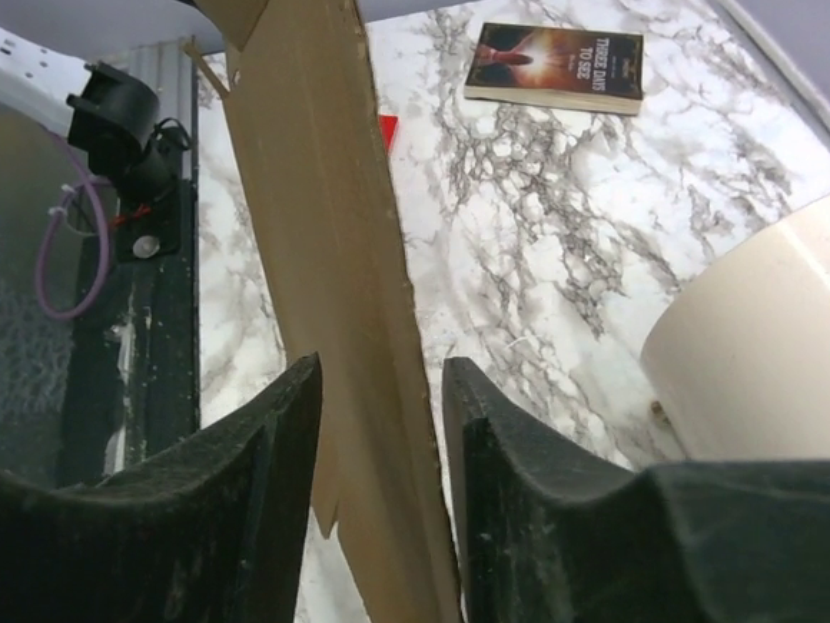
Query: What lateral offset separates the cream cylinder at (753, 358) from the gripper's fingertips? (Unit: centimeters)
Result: Looks like 19.2 cm right.
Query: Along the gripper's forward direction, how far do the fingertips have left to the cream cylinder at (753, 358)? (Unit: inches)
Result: Roughly 3.2 in ahead of the tips.
